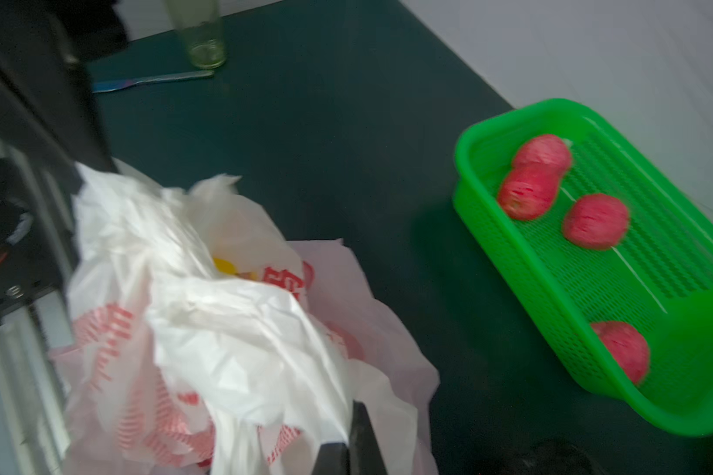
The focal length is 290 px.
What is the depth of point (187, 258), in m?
0.10
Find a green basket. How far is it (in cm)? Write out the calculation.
Position in the image: (672, 284)
Edge pixels: (541, 331), (680, 192)
Size in the image = √((680 − 541)² + (331 − 192)²) = 197 px
True size ≈ 25.3 cm
Depth = focal length × true size / size in the image = 290 × 25.3 / 197 = 37.2 cm
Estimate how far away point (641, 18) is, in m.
0.39
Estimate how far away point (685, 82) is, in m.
0.39
